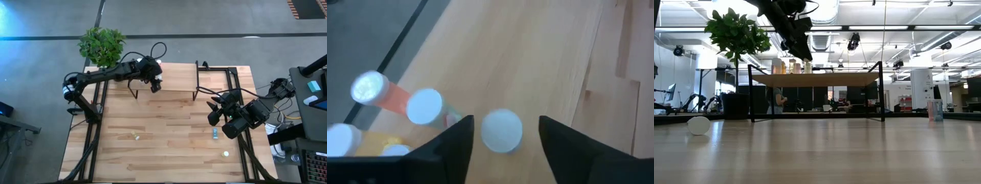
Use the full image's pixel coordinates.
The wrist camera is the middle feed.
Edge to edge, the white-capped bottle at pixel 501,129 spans 2.5 centimetres.
